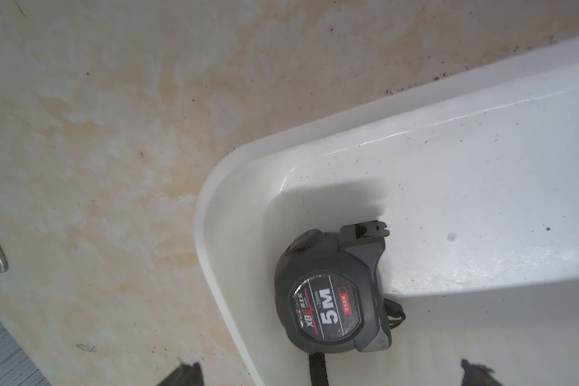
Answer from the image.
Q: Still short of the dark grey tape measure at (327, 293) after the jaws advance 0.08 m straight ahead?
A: No
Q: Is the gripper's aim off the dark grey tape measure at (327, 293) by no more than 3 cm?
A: Yes
